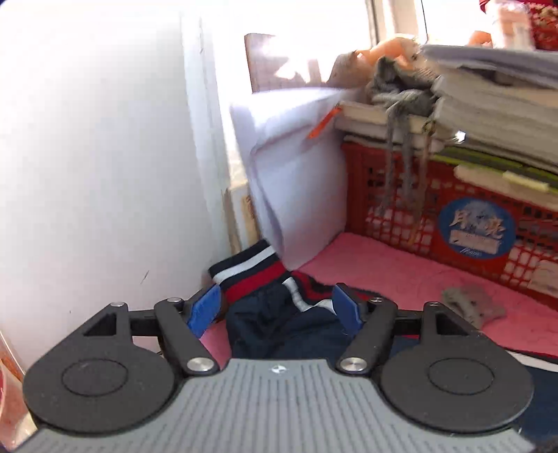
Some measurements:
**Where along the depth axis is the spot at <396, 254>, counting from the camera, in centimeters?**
roughly 30.5 centimeters

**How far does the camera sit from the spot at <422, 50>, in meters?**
roughly 0.219 meters

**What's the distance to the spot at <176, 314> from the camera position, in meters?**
roughly 0.086 meters

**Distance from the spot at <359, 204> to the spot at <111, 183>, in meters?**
roughly 0.314 meters

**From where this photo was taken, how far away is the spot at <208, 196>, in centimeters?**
roughly 23.9 centimeters

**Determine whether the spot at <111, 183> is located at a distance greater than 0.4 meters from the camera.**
nope

